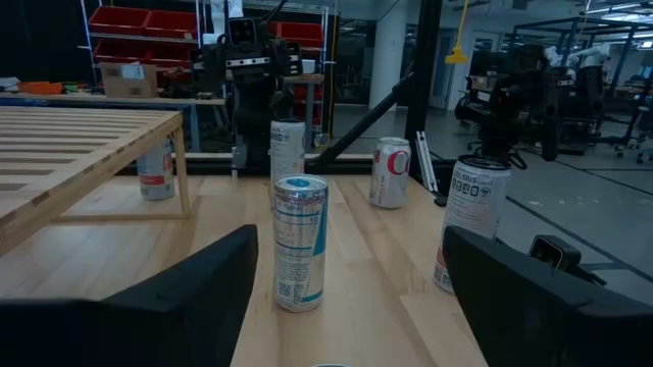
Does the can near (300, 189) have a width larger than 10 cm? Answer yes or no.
no
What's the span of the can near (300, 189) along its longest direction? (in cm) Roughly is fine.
14 cm
